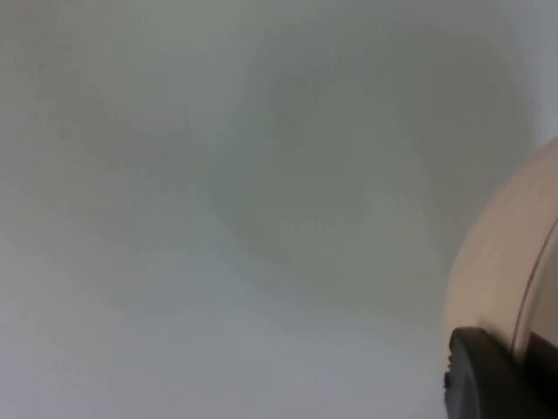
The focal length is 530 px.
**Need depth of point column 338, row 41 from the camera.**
219 mm

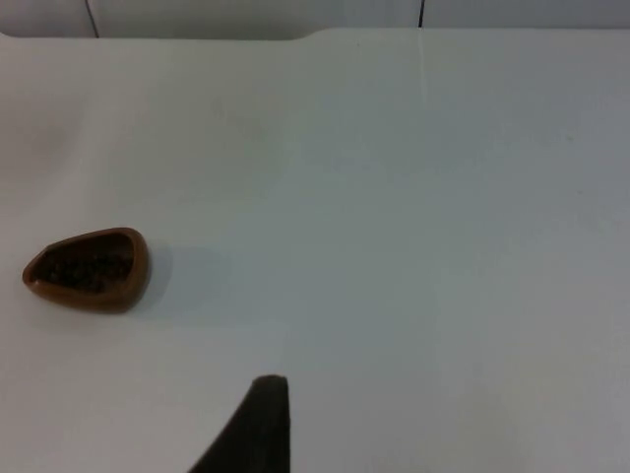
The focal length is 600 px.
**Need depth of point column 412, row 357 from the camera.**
432 mm

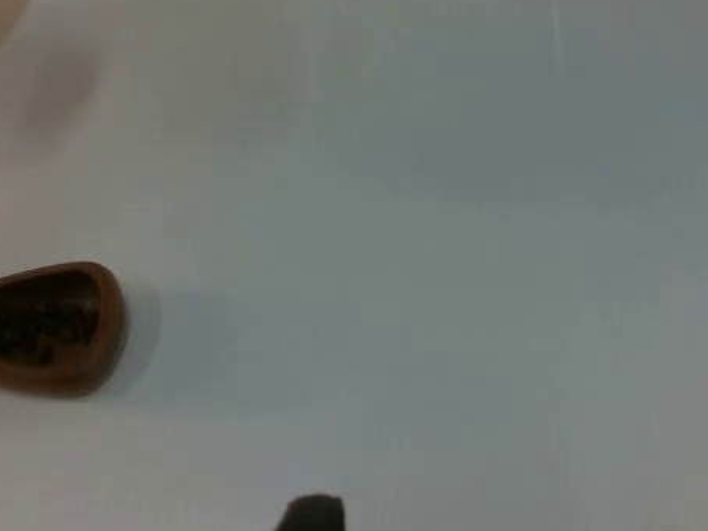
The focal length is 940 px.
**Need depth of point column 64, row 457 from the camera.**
442 mm

